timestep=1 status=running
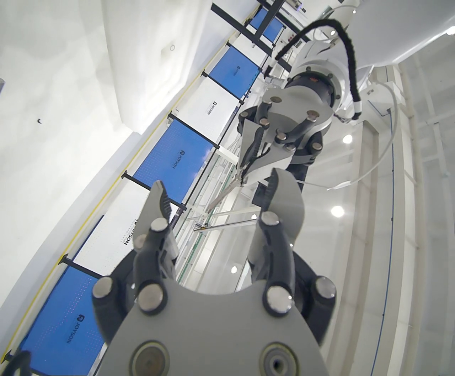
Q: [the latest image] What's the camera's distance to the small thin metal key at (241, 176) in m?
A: 0.14 m.
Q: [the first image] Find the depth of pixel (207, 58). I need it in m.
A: 3.35 m.
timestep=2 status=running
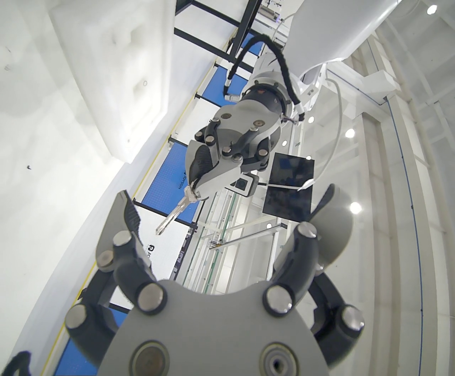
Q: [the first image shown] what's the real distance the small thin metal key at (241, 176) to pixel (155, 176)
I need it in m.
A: 3.07 m.
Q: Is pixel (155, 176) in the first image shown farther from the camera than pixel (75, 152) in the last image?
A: Yep.
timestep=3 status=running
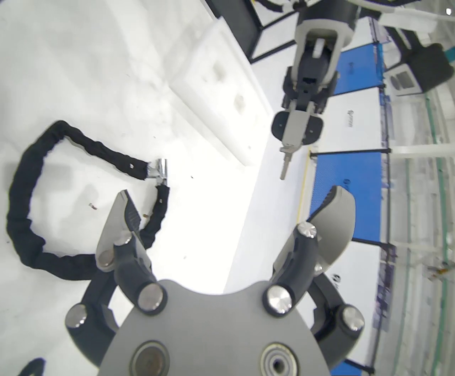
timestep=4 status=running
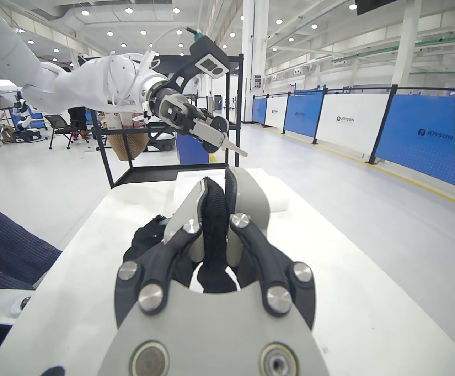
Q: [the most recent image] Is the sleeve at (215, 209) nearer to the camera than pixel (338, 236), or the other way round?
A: The sleeve at (215, 209).
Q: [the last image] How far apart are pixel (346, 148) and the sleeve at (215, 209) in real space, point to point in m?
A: 4.06 m.
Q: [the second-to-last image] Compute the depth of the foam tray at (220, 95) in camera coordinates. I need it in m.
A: 0.38 m.
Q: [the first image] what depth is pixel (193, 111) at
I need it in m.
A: 3.51 m.
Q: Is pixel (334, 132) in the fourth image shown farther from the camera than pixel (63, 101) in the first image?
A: Yep.
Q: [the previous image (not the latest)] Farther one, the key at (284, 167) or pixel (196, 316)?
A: The key at (284, 167).
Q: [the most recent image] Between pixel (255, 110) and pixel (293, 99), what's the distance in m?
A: 1.75 m.
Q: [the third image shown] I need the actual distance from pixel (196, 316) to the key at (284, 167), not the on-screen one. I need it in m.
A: 0.21 m.
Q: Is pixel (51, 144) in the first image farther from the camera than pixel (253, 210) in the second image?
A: Nope.
